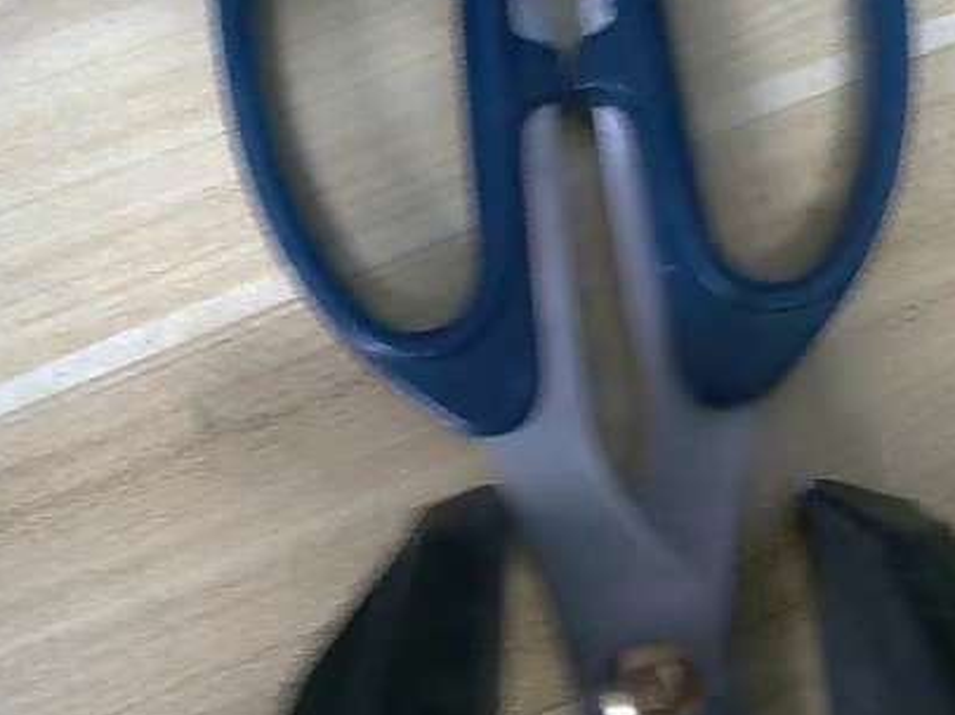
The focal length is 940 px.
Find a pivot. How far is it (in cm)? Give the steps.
Position in the image: (647, 692)
Endpoints: (600, 691), (701, 691)
Apparent span = 701 - 600 = 101 px
True span ~ 1.1 cm
Depth = focal length * true span / apparent span = 940 * 1.1 / 101 = 10.2 cm
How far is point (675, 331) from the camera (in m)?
0.10
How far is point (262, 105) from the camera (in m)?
0.11
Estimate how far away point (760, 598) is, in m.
0.11
